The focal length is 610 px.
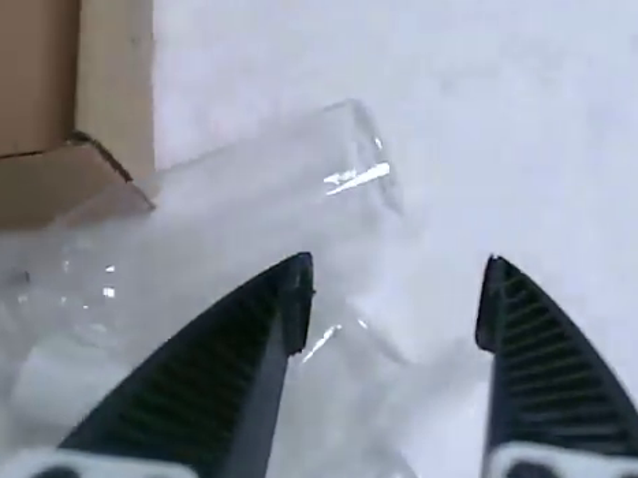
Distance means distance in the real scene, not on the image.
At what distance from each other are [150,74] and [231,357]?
148 mm

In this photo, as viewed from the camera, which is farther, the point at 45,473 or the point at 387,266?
the point at 387,266

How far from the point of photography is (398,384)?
18.7 centimetres

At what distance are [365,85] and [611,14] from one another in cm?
9.9

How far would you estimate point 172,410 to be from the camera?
0.094 metres

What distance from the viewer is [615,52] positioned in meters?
0.219

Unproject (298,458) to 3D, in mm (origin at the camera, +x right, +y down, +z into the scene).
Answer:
(-6, 63, 181)

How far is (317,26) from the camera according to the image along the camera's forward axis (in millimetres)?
230

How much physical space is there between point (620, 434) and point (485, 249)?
0.115m

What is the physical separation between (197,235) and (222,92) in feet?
0.180

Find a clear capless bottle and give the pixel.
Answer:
(250, 223)

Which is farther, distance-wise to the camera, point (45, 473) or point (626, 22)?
point (626, 22)

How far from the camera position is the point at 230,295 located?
12.4 centimetres

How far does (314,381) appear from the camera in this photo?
188 mm

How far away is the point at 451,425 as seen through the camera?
0.597 ft

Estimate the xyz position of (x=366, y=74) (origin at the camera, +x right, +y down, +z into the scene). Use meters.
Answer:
(0.017, -0.060, 0.222)

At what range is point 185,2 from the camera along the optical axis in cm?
23.7
